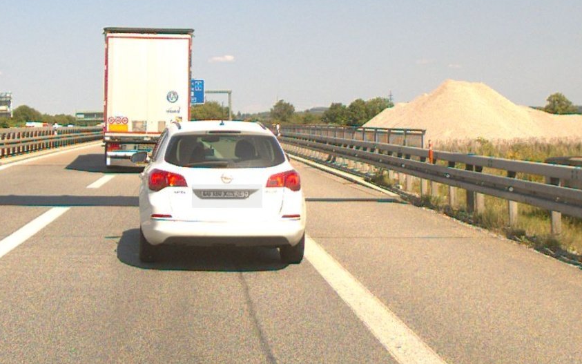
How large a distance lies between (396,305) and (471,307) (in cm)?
60

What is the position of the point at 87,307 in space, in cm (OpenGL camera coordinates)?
(-166, -98, -904)

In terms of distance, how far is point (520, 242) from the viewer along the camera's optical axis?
14.0 m

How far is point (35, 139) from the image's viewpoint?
4854cm

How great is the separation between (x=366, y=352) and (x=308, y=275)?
3595 mm

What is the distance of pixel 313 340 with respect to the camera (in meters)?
7.86

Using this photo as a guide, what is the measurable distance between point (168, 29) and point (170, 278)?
2170 centimetres

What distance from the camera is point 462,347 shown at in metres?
7.59

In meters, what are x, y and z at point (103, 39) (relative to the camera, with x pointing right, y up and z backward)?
(-5.33, 3.84, -31.26)

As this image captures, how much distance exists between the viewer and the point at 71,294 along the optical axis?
375 inches

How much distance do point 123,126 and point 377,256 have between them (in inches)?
788

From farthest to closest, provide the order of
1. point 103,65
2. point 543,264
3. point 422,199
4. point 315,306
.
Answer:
point 103,65 > point 422,199 > point 543,264 > point 315,306

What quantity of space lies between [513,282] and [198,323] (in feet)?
11.9

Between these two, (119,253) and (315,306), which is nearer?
(315,306)

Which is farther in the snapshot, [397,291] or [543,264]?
[543,264]

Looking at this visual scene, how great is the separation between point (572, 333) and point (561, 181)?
295 inches

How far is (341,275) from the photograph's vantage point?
1098 cm

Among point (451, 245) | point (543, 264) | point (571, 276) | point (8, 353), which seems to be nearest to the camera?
point (8, 353)

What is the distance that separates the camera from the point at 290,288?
403 inches

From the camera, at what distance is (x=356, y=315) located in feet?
29.2

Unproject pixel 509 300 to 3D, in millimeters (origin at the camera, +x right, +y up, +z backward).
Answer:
(1811, -933, -9592)

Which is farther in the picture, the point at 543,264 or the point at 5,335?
the point at 543,264

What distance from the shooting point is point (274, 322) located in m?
8.40
